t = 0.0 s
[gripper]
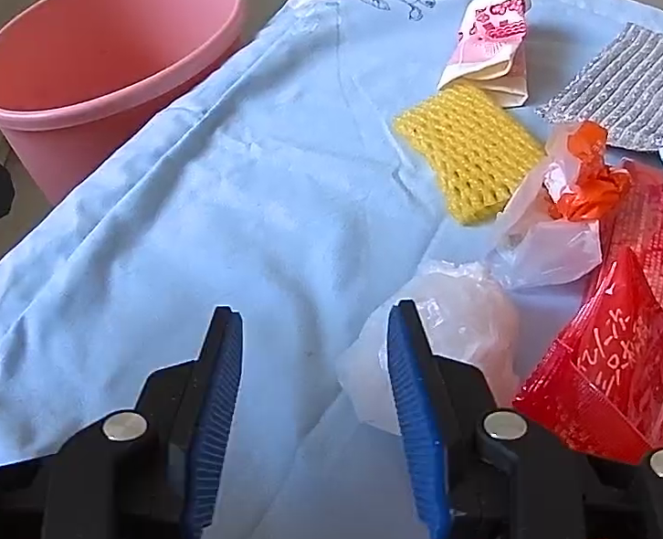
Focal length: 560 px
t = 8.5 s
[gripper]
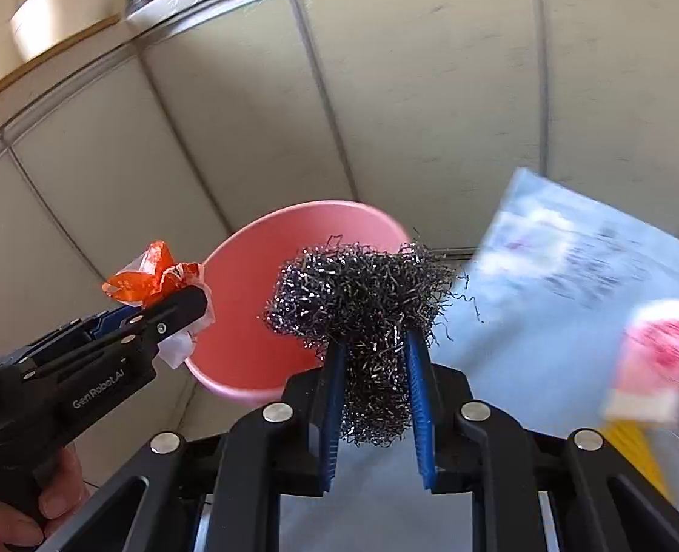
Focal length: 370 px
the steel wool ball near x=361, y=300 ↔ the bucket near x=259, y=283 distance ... 324 mm
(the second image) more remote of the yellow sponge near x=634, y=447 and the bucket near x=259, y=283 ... the bucket
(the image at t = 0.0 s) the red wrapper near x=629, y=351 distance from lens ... 150 mm
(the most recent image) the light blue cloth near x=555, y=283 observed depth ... 238 mm
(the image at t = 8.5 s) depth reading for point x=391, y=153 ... 695 mm
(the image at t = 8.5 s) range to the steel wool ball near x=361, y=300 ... 114 mm
